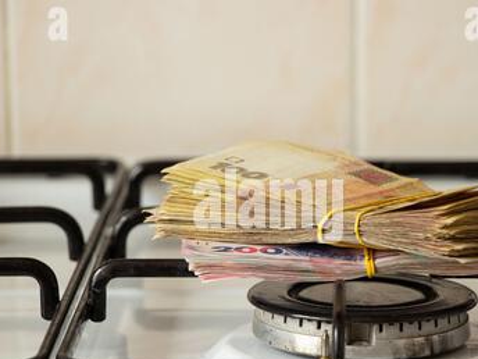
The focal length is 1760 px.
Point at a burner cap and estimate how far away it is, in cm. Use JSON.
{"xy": [368, 316], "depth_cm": 64.0}
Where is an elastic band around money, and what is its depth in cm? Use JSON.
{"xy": [360, 216], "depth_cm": 68.9}
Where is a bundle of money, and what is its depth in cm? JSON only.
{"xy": [336, 203], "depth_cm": 70.1}
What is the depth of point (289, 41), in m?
0.910
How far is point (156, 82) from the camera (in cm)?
91.9
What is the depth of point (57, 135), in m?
0.927
